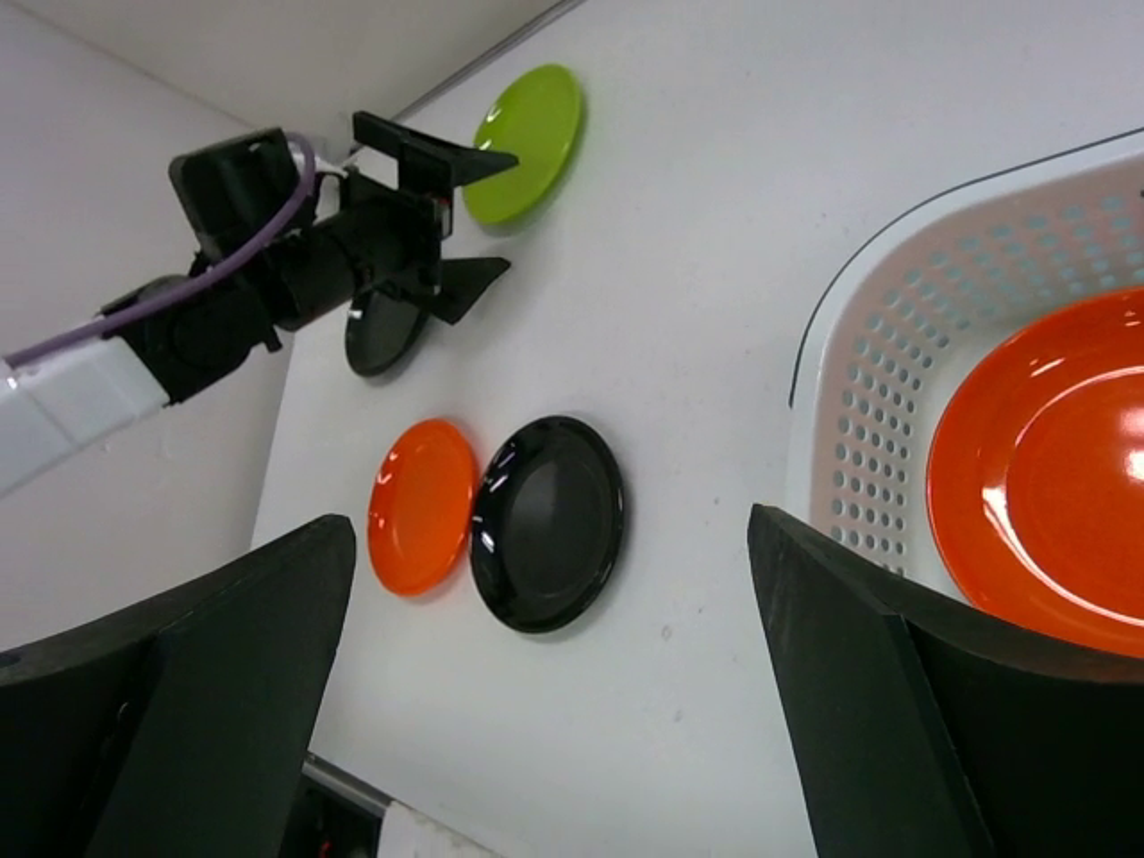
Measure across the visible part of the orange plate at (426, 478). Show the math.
True size ≈ 14.9 cm
Edges: (406, 596), (434, 421)
Apparent size = sqrt((434 - 406)^2 + (596 - 421)^2) = 177 px
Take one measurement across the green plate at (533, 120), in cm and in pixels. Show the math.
True size ≈ 15.1 cm
Edges: (482, 224), (561, 66)
Apparent size = sqrt((561 - 482)^2 + (224 - 66)^2) = 177 px
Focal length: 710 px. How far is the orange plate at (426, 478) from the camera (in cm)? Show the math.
Depth = focal length * true size / apparent size = 710 * 14.9 / 177 = 59.8 cm
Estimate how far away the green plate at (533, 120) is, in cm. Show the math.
Depth = focal length * true size / apparent size = 710 * 15.1 / 177 = 60.6 cm
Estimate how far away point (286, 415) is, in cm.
86.7
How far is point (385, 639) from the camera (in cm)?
61.0
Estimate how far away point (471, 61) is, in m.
0.769
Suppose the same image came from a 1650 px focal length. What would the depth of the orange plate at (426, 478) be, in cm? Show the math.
Depth = focal length * true size / apparent size = 1650 * 14.9 / 177 = 138.9 cm
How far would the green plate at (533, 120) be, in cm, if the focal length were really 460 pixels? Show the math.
Depth = focal length * true size / apparent size = 460 * 15.1 / 177 = 39.2 cm
